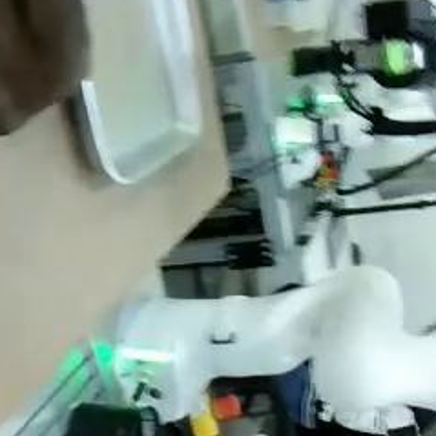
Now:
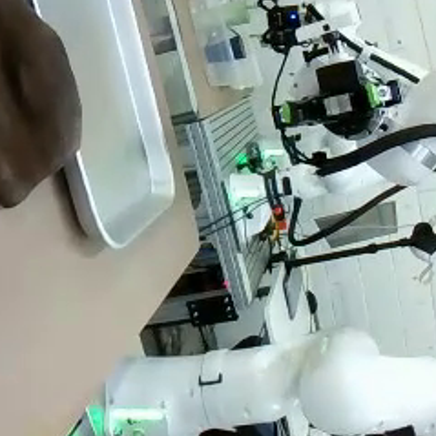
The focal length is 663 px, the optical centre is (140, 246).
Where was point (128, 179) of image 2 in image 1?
[147, 114]
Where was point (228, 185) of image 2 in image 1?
[274, 128]
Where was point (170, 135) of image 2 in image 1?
[204, 72]
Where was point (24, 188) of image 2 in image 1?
[20, 116]
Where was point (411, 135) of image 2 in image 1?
moved
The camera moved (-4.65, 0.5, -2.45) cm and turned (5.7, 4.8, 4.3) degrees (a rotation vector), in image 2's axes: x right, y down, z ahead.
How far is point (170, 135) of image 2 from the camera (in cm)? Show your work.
Same point in image 1: (204, 72)
Lens distortion: too large to triangulate
Estimated depth ≈ 99.1 cm
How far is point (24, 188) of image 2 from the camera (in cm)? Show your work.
Same point in image 1: (20, 116)
Lens distortion: small
Corrected for the turn = (20, 116) rotated by (-5.7, -4.8, -4.3) degrees = (-43, 193)
Parallax in x = -43 - 24 = -67 px
Pixels from centre = -43 - 140 = -183 px
Depth = (focal length · move right - pixels from centre · move ahead) / parallax = (663 · (-4.65) - (-183) · (-2.45)) / (-67) = (-3082.95 - 448.35) / (-67) = -3531.3 / (-67) = 52.7 cm
